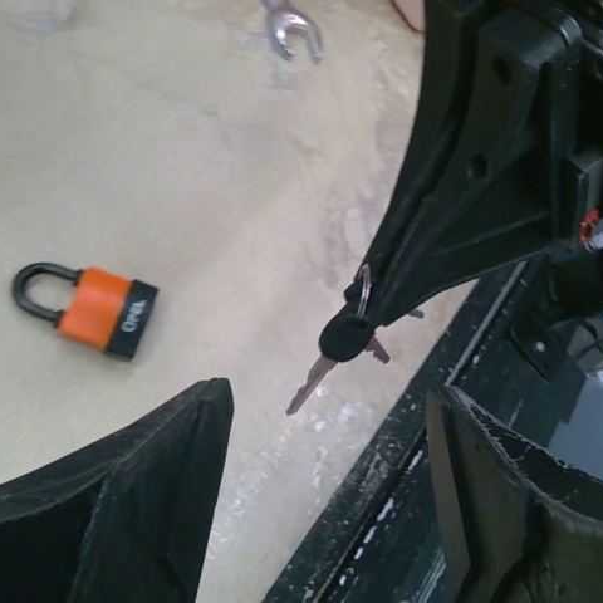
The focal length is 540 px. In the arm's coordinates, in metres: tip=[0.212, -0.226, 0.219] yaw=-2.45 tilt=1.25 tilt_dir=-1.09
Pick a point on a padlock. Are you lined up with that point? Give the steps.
Padlock: pixel (102, 320)
Going straight down, the gripper lands at: (152, 449)
Error right in the picture ~ -0.040 m
Error up in the picture ~ 0.066 m
Picture right, in the arm's axes = (cos(yaw), sin(yaw)) = (cos(-2.45), sin(-2.45)) = (-0.770, -0.638)
Picture up, in the arm's axes = (-sin(yaw), cos(yaw)) = (0.638, -0.770)
Move = error right * picture right + error up * picture up = -0.040 * (-0.770, -0.638) + 0.066 * (0.638, -0.770) = (0.073, -0.025) m
New position = tip + move = (0.212, -0.226) + (0.073, -0.025) = (0.285, -0.251) m
Length of the move = sqrt(0.073**2 + (-0.025)**2) = 0.077 m
Lined up (within 0.02 m)? 0.077 >= 0.02, so no
